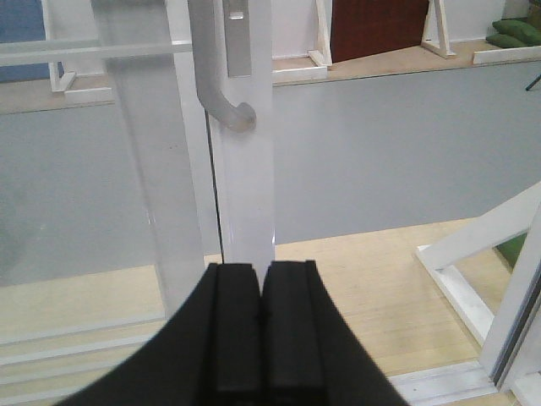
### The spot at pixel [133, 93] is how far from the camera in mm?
Around 474 millimetres

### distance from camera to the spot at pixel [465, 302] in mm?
Around 1146 millimetres

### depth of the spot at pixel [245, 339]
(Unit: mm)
Around 84 millimetres

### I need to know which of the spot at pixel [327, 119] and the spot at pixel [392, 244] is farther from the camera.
The spot at pixel [327, 119]

